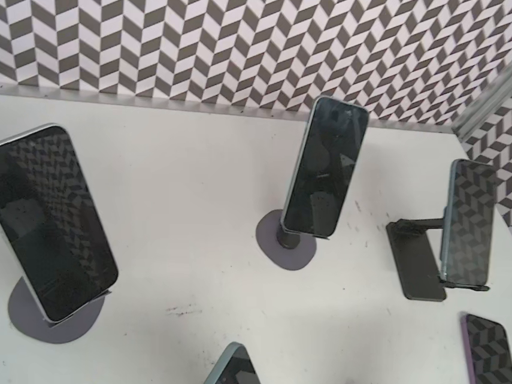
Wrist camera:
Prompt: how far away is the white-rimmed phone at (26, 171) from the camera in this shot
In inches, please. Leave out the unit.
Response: 11.6

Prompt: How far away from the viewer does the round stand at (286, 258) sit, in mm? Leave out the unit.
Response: 519

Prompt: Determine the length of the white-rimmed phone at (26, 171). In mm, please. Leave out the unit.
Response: 144

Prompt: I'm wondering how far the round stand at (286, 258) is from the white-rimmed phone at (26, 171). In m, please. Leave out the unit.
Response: 0.318

